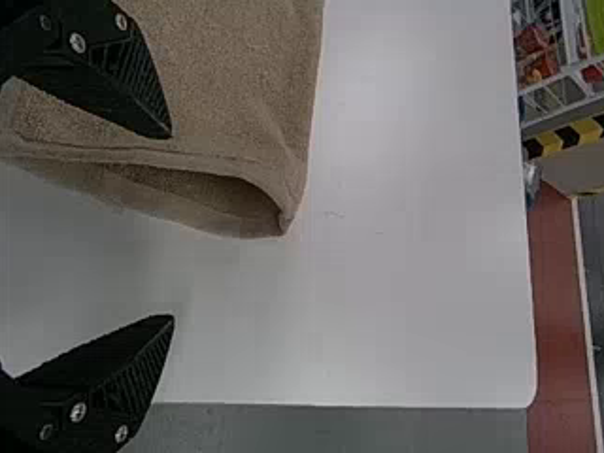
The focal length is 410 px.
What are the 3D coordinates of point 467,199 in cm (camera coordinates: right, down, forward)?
(17.9, -3.0, 43.2)

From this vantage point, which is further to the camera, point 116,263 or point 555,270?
point 555,270

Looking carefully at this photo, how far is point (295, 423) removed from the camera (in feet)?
3.85

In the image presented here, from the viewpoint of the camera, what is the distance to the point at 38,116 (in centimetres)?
20.0

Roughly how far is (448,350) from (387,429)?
1.17 metres

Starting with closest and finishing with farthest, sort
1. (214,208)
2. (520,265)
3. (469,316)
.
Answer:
(214,208)
(469,316)
(520,265)

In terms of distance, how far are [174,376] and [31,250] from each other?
9.5 cm

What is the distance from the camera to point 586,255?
2836 millimetres

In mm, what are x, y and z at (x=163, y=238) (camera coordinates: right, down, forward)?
(-78, 7, 237)

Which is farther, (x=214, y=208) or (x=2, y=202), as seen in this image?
(x=214, y=208)

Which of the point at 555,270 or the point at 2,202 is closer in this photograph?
the point at 2,202

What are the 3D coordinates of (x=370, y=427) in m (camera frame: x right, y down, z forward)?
(0.227, 0.661, 1.331)

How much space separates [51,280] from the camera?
20.3cm

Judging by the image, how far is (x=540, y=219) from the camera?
250.6cm

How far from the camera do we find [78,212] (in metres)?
0.21

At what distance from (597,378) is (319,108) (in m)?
3.11

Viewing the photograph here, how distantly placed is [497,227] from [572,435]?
247.2 cm

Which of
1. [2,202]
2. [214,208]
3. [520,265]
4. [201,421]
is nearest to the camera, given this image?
[2,202]

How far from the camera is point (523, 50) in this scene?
165.8 centimetres

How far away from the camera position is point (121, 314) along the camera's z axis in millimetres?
218

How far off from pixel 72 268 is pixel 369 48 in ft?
1.02

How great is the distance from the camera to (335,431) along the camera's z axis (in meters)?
1.25
